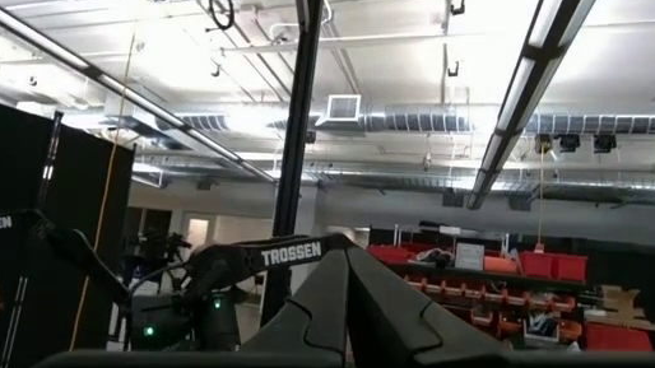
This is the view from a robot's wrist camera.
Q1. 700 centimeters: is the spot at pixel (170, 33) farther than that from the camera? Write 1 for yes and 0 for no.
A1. 0

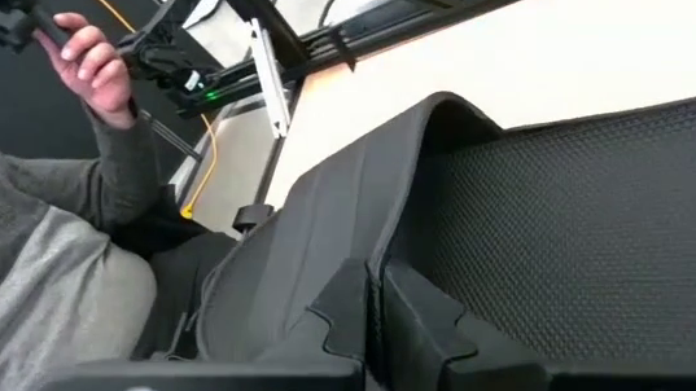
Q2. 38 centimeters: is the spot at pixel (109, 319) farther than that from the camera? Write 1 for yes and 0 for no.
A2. 1

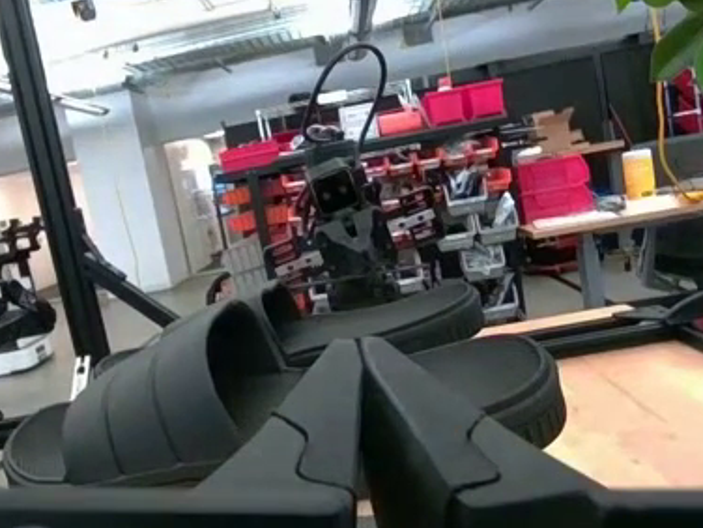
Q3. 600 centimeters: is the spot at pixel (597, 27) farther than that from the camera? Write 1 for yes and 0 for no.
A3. 0

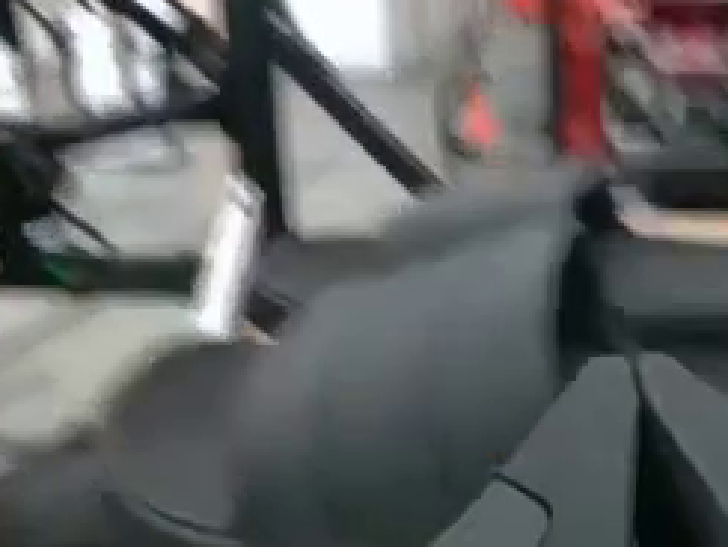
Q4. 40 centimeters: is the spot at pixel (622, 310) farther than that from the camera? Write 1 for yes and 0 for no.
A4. 0

